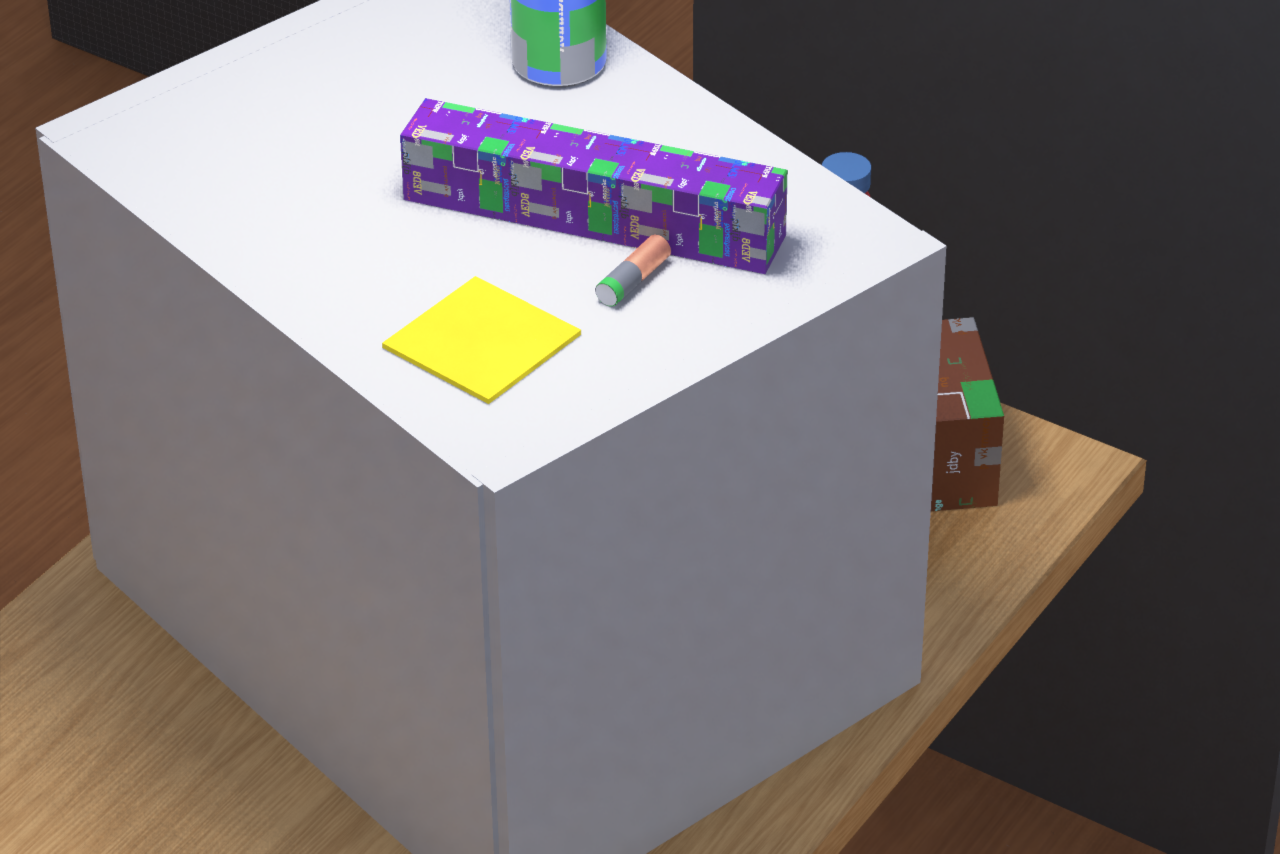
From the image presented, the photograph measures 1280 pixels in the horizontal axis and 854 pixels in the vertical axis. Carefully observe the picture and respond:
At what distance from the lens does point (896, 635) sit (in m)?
2.099

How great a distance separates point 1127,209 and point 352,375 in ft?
2.872

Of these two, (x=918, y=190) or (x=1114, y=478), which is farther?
(x=918, y=190)

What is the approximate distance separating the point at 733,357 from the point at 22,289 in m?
1.746

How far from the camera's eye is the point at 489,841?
1955mm

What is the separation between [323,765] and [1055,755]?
99.3cm

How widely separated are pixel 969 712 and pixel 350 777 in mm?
998

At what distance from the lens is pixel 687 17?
384.4cm

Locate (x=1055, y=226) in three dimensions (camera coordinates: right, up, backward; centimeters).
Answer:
(29.6, 14.3, -262.4)

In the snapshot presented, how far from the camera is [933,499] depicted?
7.385 ft

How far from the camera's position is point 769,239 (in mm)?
1913

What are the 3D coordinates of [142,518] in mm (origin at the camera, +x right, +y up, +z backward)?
(-288, -53, -2135)

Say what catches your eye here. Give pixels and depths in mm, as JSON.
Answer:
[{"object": "box", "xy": [594, 184], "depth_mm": 1922}]

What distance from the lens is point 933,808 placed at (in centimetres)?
296.3

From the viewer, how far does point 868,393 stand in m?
1.960

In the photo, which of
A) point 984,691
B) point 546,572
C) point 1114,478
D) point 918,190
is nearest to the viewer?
point 546,572

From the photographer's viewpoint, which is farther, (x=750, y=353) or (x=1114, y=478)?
(x=1114, y=478)

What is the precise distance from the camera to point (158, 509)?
2.111 meters
